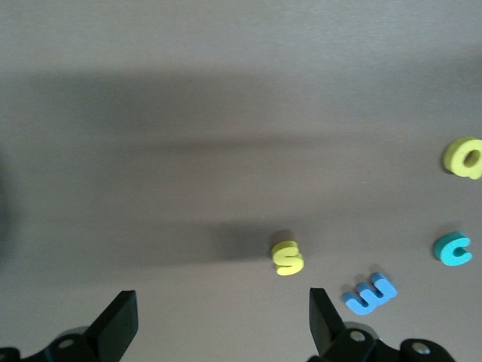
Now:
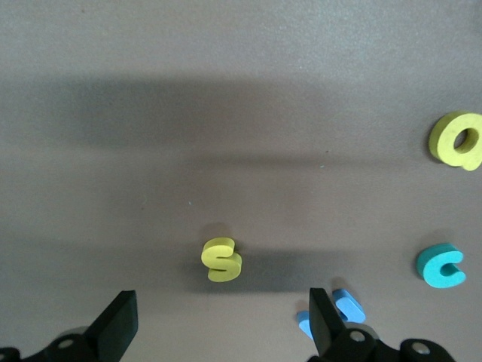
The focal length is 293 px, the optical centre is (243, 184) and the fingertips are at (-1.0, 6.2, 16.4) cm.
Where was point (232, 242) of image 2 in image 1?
[296, 244]
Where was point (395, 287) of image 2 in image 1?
[418, 268]
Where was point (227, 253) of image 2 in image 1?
[293, 252]
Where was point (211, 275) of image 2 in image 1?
[279, 270]
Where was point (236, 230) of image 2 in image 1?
[298, 234]
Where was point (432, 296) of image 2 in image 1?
[448, 273]
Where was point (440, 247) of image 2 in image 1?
[452, 235]
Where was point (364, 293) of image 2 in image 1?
[395, 275]
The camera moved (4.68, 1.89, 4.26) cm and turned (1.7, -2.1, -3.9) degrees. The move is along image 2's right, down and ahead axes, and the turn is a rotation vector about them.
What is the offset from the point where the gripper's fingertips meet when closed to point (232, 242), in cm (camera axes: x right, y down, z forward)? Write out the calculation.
In image 1: (296, 244)
Lens distortion: small
With the camera's turn undone = (296, 244) rotated by (-1.7, 2.1, 3.9) degrees = (303, 257)
Disparity in x = 303 − 232 = 71 px
Pixels from centre = 303 − 243 = 60 px
Depth = (focal length × move right − pixels from centre × move ahead) / disparity = (293 × 4.68 − 60 × 4.26) / 71 = (1371.24 − 255.6) / 71 = 1115.64 / 71 = 15.7 cm
Right of the camera = (x − centre x) × depth / focal length = (232 − 243) × 15.7 / 293 = -0.6 cm
Down from the camera = (y − centre y) × depth / focal length = (242 − 184) × 15.7 / 293 = 3.1 cm
From the fingertips = (right, down, depth) − fingertips = (-0.6, 3.1, 15.7) − (-1.0, 6.2, 16.4) = (0.4, -3.1, -0.7) cm
Between the fingers? no
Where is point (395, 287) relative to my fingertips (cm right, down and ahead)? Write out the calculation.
In image 1: (418, 268)
Lens distortion: small
With the camera's turn undone = (418, 268) rotated by (-1.7, 2.1, 3.9) degrees = (428, 292)
Disparity in x = 428 − 395 = 33 px
Pixels from centre = 428 − 243 = 185 px
Depth = (focal length × move right − pixels from centre × move ahead) / disparity = (293 × 4.68 − 185 × 4.26) / 33 = (1371.24 − 788.1) / 33 = 583.14 / 33 = 17.7 cm
Right of the camera = (x − centre x) × depth / focal length = (395 − 243) × 17.7 / 293 = 9.2 cm
Down from the camera = (y − centre y) × depth / focal length = (287 − 184) × 17.7 / 293 = 6.2 cm
From the fingertips = (right, down, depth) − fingertips = (9.2, 6.2, 17.7) − (-1.0, 6.2, 16.4) = (10.2, 0.0, 1.3) cm
Between the fingers? no
